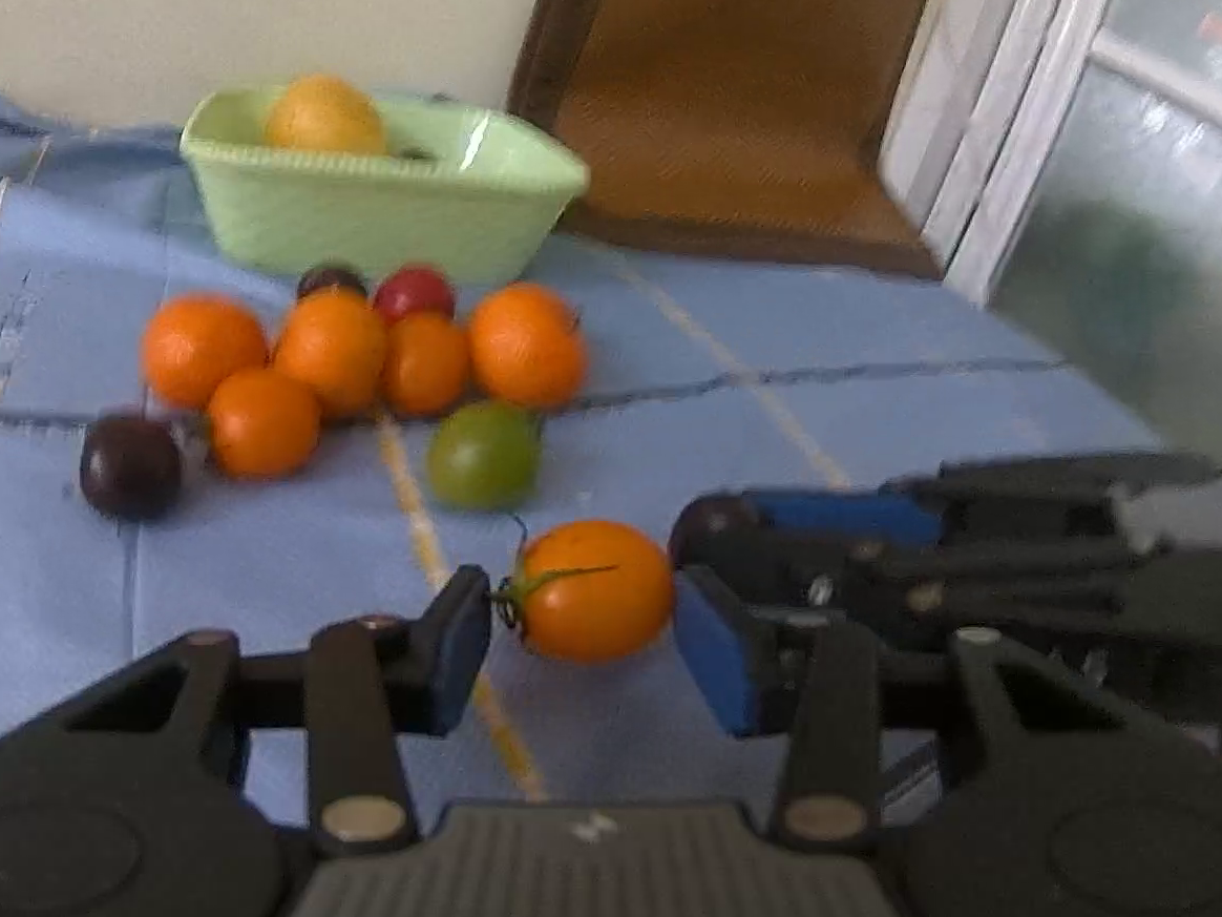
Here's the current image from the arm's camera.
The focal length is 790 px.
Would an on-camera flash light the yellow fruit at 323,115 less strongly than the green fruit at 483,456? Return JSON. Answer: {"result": "yes"}
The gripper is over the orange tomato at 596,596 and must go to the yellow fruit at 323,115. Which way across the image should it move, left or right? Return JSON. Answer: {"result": "left"}
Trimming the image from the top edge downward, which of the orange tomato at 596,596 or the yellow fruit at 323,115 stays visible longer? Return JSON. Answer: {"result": "the orange tomato"}
